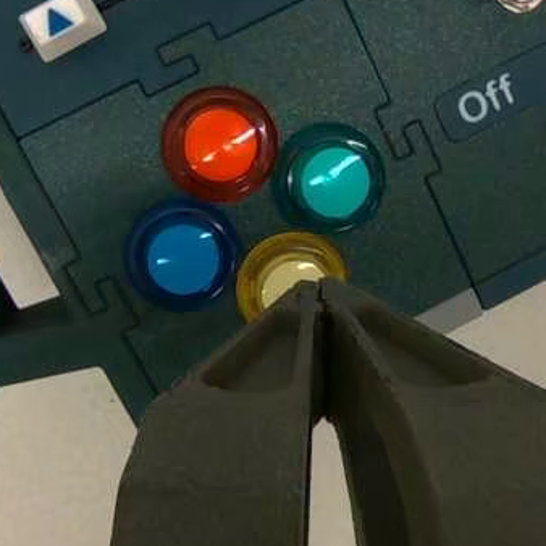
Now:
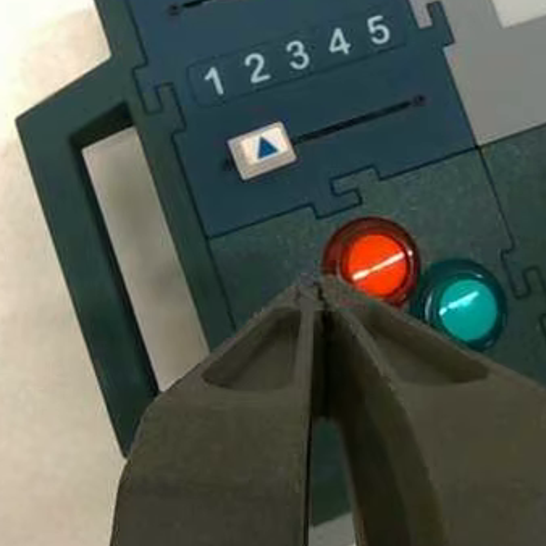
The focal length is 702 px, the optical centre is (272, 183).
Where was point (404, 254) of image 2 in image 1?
[256, 127]
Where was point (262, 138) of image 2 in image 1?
[52, 9]
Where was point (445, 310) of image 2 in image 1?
[310, 186]
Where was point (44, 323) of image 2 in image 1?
out of view
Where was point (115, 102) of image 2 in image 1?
out of view
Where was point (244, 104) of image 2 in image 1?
out of view
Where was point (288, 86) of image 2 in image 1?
out of view
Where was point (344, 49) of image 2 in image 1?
out of view
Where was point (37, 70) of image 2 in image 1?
out of view
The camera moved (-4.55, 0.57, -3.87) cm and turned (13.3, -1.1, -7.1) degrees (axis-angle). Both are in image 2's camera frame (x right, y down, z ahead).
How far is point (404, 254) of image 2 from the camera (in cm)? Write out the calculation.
Match in image 1: (256, 127)
Lens distortion: small
Corrected for the turn = (256, 127) rotated by (-13.3, 1.1, 7.1) degrees = (266, 290)
Disparity in x = 266 - 404 = -138 px
Pixels from centre = 266 - 272 = -6 px
Depth = (focal length * move right - pixels from centre * move ahead) / disparity = (702 * (-4.55) - (-6) * (-3.87)) / (-138) = (-3194.1 - 23.22) / (-138) = -3217.32 / (-138) = 23.3 cm
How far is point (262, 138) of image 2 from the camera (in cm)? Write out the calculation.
Match in image 1: (52, 9)
Lens distortion: small
Corrected for the turn = (52, 9) rotated by (-13.3, 1.1, 7.1) degrees = (86, 152)
Disparity in x = 86 - 262 = -176 px
Pixels from centre = 86 - 272 = -186 px
Depth = (focal length * move right - pixels from centre * move ahead) / disparity = (702 * (-4.55) - (-186) * (-3.87)) / (-176) = (-3194.1 - 719.82) / (-176) = -3913.92 / (-176) = 22.2 cm
